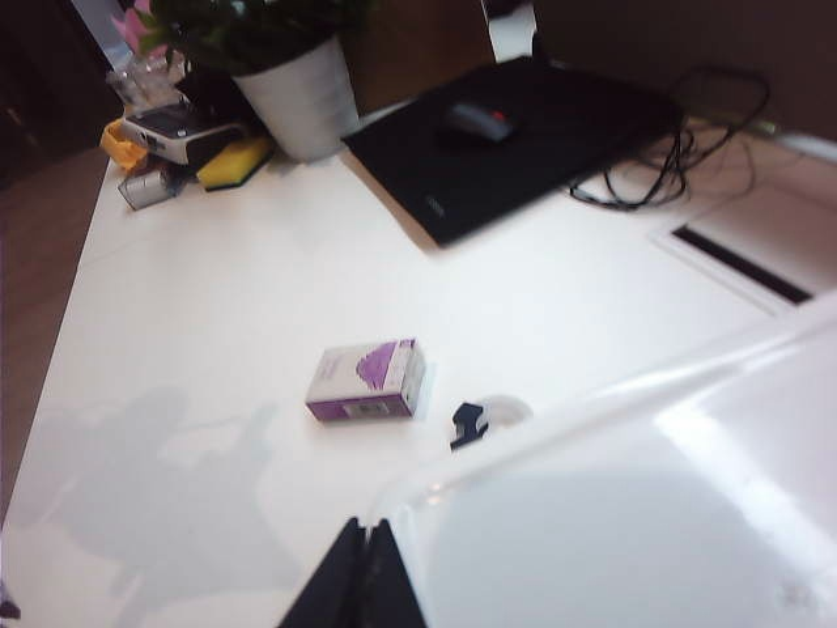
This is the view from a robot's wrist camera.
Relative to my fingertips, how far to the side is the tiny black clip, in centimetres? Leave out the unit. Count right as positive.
3.0

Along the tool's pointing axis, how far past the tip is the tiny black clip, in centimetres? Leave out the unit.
21.8

